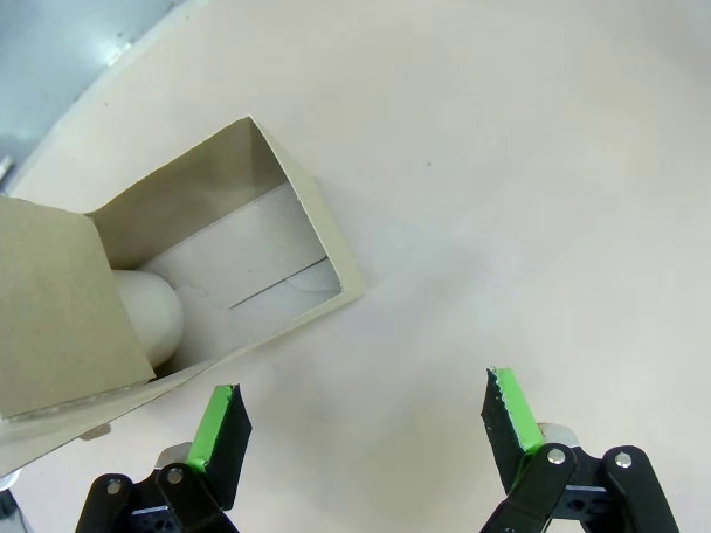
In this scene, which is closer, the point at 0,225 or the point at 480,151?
the point at 0,225

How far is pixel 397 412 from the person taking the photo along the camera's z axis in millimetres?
234

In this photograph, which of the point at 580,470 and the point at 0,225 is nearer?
the point at 580,470

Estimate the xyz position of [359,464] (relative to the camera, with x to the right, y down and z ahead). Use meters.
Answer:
(0.002, 0.118, 0.235)

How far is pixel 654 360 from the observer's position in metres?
0.212

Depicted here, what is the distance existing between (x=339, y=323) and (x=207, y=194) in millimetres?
103

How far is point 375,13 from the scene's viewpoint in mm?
258

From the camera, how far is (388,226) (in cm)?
24.4

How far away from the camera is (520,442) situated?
9.7cm

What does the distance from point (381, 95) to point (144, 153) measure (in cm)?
17.2

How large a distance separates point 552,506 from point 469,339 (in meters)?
0.161

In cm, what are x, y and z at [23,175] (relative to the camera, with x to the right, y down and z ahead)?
(-30.3, -8.5, 29.7)

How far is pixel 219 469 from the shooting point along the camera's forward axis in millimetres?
103

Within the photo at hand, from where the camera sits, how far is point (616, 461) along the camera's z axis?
3.29 inches

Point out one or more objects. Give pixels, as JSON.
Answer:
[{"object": "brown cardboard carrier", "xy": [323, 240]}]

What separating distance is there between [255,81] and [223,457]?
24.2 centimetres

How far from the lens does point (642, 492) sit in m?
0.071

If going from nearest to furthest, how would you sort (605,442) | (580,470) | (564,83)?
(580,470), (605,442), (564,83)
